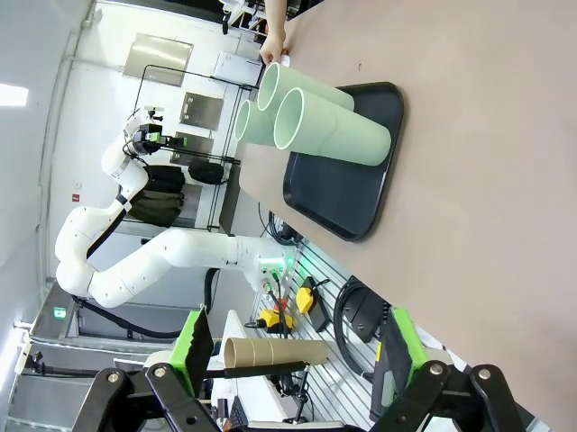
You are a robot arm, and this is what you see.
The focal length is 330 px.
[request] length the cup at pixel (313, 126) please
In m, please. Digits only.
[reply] 0.173
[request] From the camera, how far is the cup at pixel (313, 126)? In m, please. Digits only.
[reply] 0.398
